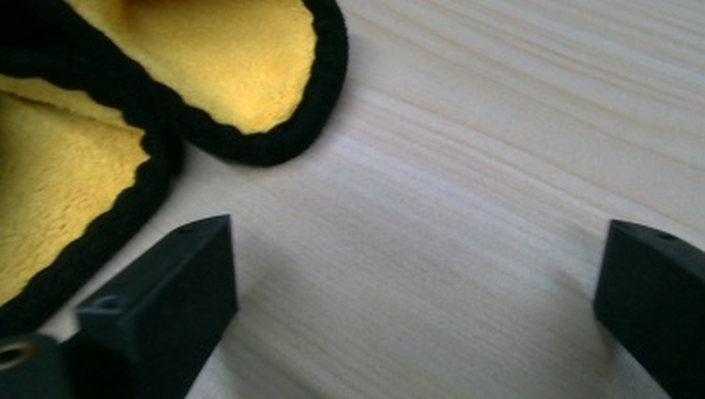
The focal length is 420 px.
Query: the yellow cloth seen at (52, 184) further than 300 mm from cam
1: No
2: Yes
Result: 1: No
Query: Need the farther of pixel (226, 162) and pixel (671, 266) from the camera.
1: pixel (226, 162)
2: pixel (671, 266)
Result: 1: pixel (226, 162)
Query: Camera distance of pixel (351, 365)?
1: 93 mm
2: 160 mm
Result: 1: 93 mm
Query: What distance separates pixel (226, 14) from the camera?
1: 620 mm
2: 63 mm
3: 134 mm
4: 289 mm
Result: 3: 134 mm
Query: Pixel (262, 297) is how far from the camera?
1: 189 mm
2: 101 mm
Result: 2: 101 mm
